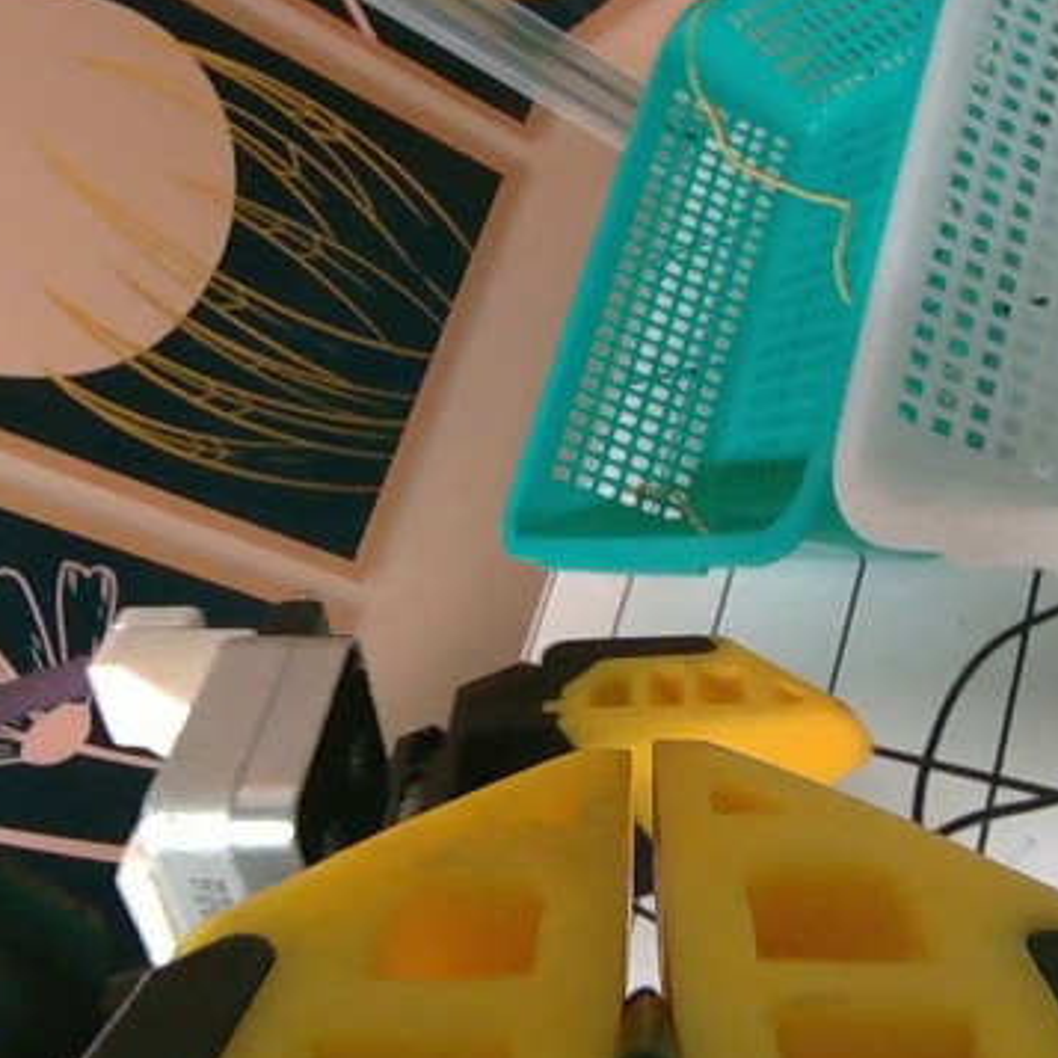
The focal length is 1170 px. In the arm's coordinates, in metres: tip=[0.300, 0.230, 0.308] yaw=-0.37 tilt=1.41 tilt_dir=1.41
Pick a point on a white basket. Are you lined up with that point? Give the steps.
White basket: pixel (1044, 422)
Going straight down, the gripper lands: right of the picture
Error right in the picture ≈ -0.077 m
Error up in the picture ≈ 0.262 m
Picture right, in the arm's axes = (cos(yaw), sin(yaw)) = (cos(-0.37), sin(-0.37)) = (0.932, -0.362)
Picture up, in the arm's axes = (-sin(yaw), cos(yaw)) = (0.362, 0.932)
Move = error right * picture right + error up * picture up = -0.077 * (0.932, -0.362) + 0.262 * (0.362, 0.932) = (0.023, 0.272) m
Target = tip + move = (0.300, 0.230) + (0.023, 0.272) = (0.323, 0.502) m
Distance to move = sqrt(0.023^2 + 0.272^2) = 0.273 m
Lined up (within 0.02 m)? 0.273 >= 0.02, so no
